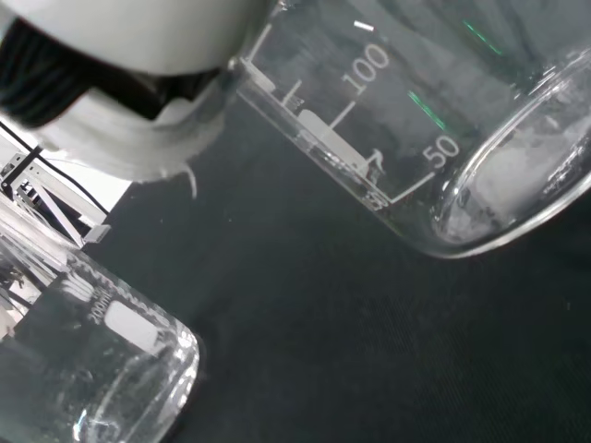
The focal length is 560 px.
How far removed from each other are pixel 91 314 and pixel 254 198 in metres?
0.12

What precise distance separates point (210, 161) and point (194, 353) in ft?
0.64

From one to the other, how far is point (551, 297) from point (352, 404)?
0.06 metres

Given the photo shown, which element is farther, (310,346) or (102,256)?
(102,256)

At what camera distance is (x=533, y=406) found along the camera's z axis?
112 millimetres

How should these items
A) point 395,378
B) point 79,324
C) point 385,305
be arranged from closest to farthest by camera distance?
point 395,378, point 385,305, point 79,324

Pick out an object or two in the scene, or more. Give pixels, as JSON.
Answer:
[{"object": "held beaker", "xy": [434, 137]}]

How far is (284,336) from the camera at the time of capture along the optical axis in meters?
0.19

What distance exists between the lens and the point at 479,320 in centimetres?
13.5

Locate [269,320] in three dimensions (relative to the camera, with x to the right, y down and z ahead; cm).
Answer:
(-1.0, 3.5, 20.0)

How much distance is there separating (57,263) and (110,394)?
0.05m

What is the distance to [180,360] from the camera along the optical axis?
8.18 inches

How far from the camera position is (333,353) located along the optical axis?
0.540ft

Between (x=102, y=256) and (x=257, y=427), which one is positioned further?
(x=102, y=256)

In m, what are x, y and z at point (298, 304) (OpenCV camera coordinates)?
(0.000, 0.028, 0.194)

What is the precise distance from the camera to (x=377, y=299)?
0.17 meters

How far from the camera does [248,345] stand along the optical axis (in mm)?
199

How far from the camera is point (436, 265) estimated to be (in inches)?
6.24
